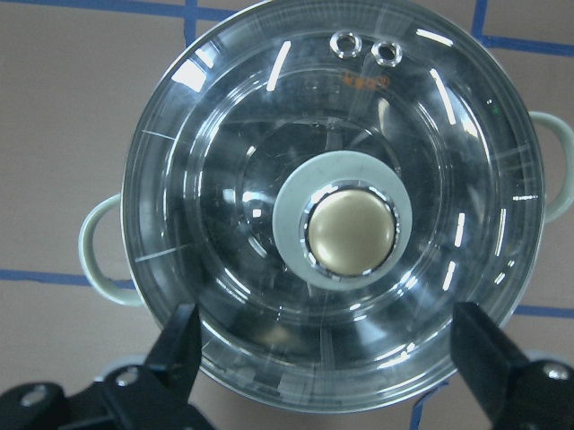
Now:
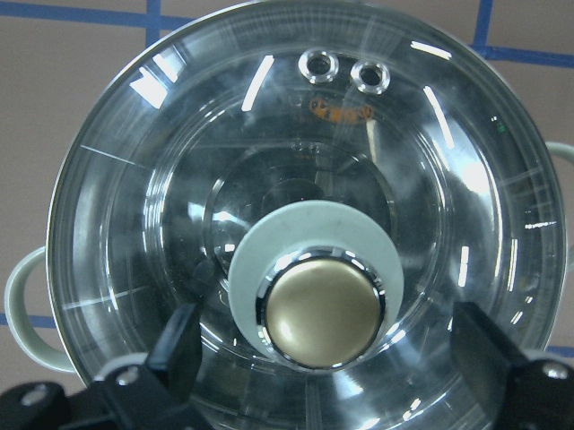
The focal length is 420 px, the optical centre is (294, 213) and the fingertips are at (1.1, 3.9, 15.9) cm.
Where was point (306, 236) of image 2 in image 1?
[336, 175]
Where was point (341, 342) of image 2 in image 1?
[366, 254]
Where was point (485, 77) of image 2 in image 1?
[482, 59]
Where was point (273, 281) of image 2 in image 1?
[311, 212]
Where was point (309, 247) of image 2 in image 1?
[339, 181]
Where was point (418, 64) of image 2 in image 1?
[424, 46]
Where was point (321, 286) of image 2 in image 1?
[351, 210]
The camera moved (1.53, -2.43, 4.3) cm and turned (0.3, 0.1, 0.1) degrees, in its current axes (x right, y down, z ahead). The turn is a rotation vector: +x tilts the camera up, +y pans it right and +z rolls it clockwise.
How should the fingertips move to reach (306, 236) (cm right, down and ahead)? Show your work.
Same point in image 1: (336, 175)
Lens distortion: small
Corrected for the turn = (336, 175) rotated by (-0.3, -0.1, -0.1) degrees = (335, 177)
Parallax in y = 177 - 236 = -59 px
Pixels from centre = 177 - 213 = -36 px
Depth = (focal length * move down - pixels from centre * move ahead) / parallax = (420 * (-2.43) - (-36) * 4.3) / (-59) = (-1020.6 - (-154.8)) / (-59) = -865.8 / (-59) = 14.7 cm
Right of the camera = (x - centre x) * depth / focal length = (306 - 294) * 14.7 / 420 = 0.4 cm
Down from the camera = (y - centre y) * depth / focal length = (236 - 213) * 14.7 / 420 = 0.8 cm
From the fingertips = (right, down, depth) - fingertips = (0.4, 0.8, 14.7) - (1.1, 3.9, 15.9) = (-0.7, -3.1, -1.2) cm
Would the fingertips close on that exact spot? no
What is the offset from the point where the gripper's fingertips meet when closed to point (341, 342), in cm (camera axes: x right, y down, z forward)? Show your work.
Same point in image 1: (366, 254)
Lens distortion: small
Corrected for the turn = (366, 254) rotated by (-0.3, -0.1, -0.1) degrees = (365, 256)
Parallax in y = 256 - 342 = -86 px
Pixels from centre = 256 - 213 = 43 px
Depth = (focal length * move down - pixels from centre * move ahead) / parallax = (420 * (-2.43) - 43 * 4.3) / (-86) = (-1020.6 - 184.9) / (-86) = -1205.5 / (-86) = 14.0 cm
Right of the camera = (x - centre x) * depth / focal length = (341 - 294) * 14.0 / 420 = 1.6 cm
Down from the camera = (y - centre y) * depth / focal length = (342 - 213) * 14.0 / 420 = 4.3 cm
From the fingertips = (right, down, depth) - fingertips = (1.6, 4.3, 14.0) - (1.1, 3.9, 15.9) = (0.5, 0.4, -1.9) cm
Would the fingertips close on that exact spot? yes
